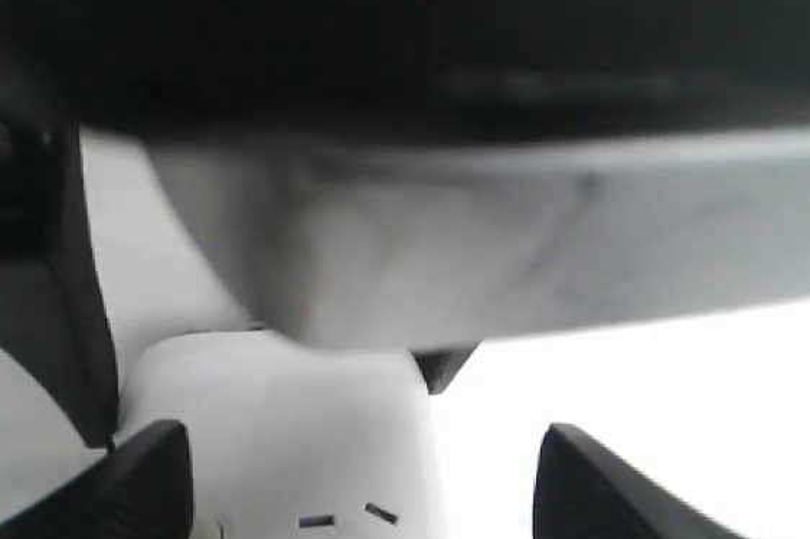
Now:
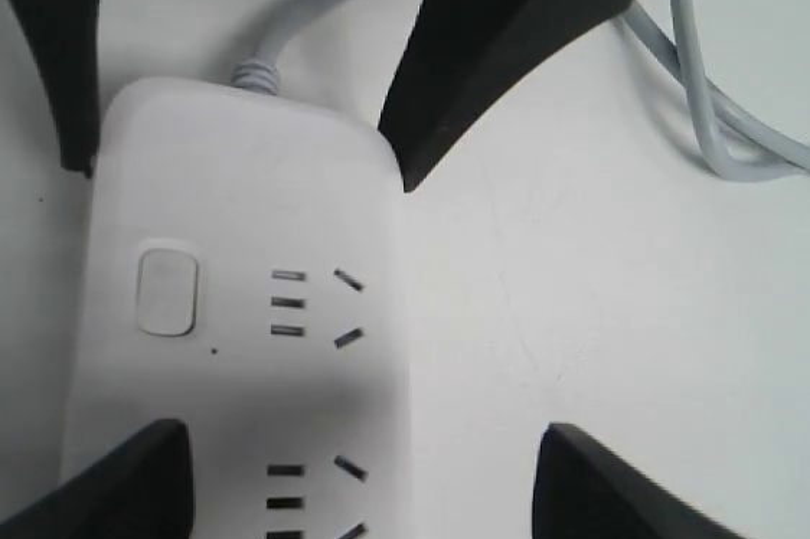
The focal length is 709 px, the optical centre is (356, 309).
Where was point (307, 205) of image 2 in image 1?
[330, 439]
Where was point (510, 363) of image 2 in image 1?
out of view
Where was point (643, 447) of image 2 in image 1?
out of view
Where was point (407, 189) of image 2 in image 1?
[432, 393]
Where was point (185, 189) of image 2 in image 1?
[204, 450]
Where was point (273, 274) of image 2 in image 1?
[301, 524]
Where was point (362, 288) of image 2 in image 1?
[396, 520]
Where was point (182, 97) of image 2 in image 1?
[195, 353]
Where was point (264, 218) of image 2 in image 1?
[287, 463]
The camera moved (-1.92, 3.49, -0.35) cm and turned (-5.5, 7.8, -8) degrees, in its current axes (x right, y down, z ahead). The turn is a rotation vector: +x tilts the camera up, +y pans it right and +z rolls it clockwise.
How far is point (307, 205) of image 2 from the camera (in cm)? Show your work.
In image 1: (330, 439)
Lens distortion: small
Without the rotation = (330, 439) rotated by (5.5, -7.8, 8) degrees = (220, 360)
Parallax in y = 360 - 205 = 155 px
Pixels from centre = 360 - 309 = 51 px
Depth = (focal length * move down - pixels from centre * move ahead) / parallax = (709 * 3.49 - 51 * (-0.35)) / 155 = (2474.41 - (-17.85)) / 155 = 2492.26 / 155 = 16.1 cm
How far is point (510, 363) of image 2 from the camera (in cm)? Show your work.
In image 1: out of view, so can't triangulate
Depth: about 21.0 cm
